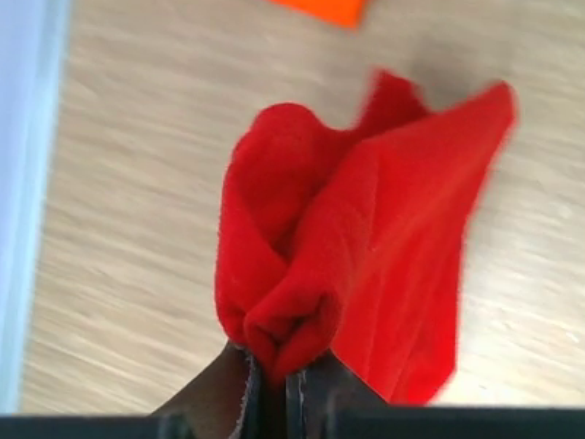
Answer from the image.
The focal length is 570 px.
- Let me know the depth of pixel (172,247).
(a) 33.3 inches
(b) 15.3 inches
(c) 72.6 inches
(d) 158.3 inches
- b
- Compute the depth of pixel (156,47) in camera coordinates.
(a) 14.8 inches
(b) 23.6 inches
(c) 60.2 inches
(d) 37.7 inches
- a
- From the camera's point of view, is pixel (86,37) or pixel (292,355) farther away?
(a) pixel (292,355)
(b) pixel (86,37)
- b
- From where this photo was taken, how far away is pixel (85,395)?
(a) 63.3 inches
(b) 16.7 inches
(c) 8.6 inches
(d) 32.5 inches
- b
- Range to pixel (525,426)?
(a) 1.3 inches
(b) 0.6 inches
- a
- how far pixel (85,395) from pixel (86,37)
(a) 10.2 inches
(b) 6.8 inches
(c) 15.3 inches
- a
